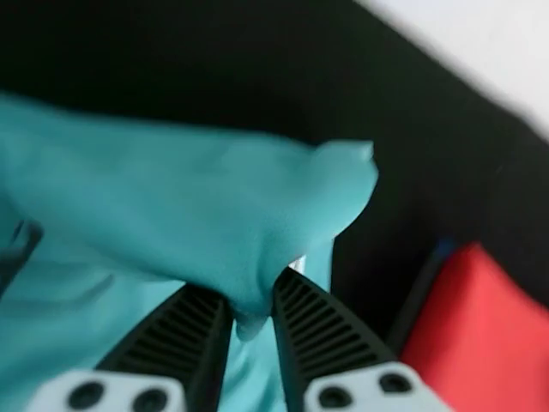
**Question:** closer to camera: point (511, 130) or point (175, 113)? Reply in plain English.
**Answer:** Should be point (175, 113).

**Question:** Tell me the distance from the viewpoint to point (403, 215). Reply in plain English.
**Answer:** Its depth is about 277 millimetres.

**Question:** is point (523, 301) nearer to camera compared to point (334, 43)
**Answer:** Yes

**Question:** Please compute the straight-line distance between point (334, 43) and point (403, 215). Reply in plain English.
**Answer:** The distance is about 139 millimetres.

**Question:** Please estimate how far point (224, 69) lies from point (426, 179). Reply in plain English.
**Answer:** Somewhere around 167 millimetres.

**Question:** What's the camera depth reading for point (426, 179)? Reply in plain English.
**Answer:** The depth is 287 millimetres.

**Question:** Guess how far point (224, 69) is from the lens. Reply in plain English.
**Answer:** Somewhere near 276 millimetres.

